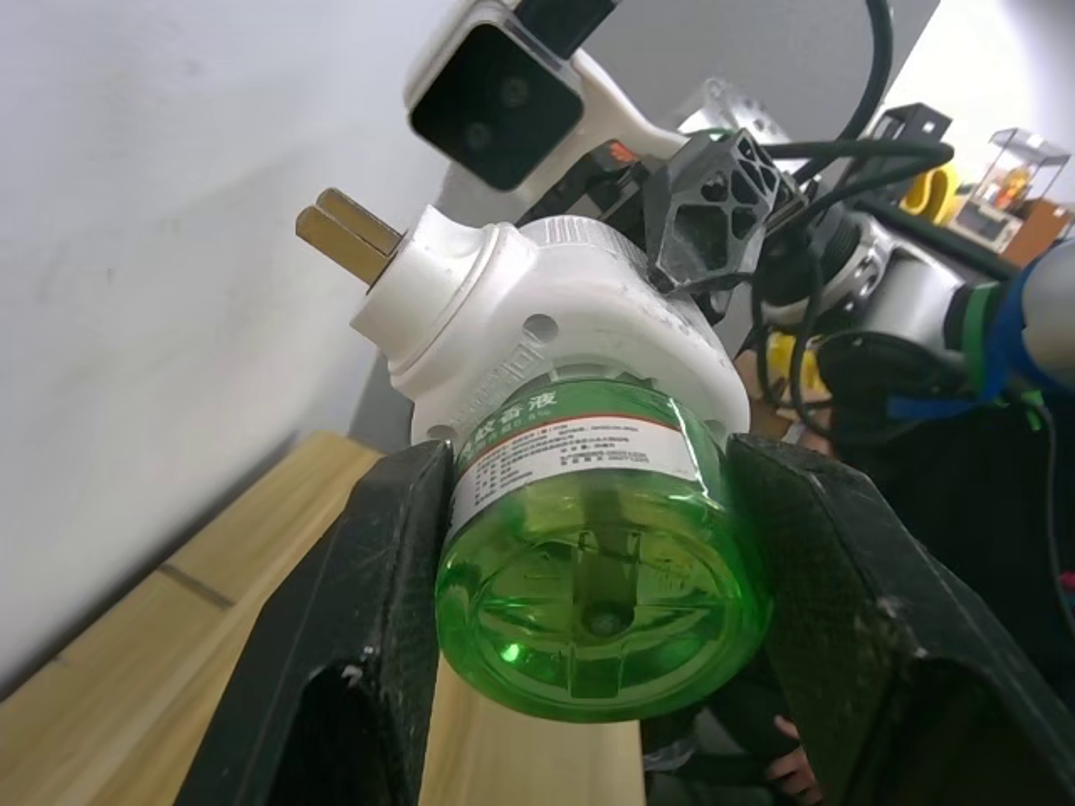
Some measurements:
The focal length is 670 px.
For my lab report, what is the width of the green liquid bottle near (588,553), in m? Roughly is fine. 0.04 meters
